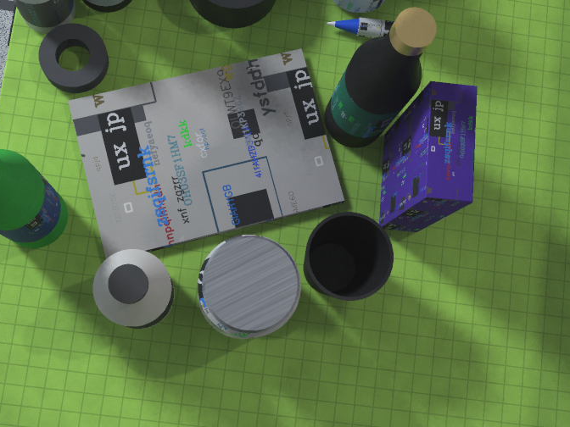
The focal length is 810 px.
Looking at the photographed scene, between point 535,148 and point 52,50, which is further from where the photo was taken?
point 535,148

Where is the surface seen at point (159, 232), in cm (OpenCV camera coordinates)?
(-11.7, 1.8, 75.3)

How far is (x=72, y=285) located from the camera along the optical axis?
0.746 m

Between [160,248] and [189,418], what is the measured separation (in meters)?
0.157

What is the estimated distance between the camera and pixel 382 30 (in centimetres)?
80.0

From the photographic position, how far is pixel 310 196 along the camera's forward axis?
0.774 metres

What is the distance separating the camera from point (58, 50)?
30.22 inches

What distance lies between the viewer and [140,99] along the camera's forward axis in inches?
30.39

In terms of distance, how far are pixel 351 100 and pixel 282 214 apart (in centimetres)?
14.1

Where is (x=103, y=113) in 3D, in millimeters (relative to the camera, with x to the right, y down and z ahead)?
(-172, -95, 766)

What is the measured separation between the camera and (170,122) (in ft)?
2.531

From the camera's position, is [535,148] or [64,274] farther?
[535,148]

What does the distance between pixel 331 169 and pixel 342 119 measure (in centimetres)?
6.1

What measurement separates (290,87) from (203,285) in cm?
24.6

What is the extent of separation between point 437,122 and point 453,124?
13mm

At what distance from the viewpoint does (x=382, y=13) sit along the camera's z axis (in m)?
0.822

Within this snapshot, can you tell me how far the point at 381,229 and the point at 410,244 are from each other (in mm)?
115

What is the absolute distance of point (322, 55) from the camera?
2.651 ft

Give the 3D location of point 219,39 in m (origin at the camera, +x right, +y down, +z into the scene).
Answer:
(-0.065, -0.171, 0.800)

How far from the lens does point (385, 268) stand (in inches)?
26.88
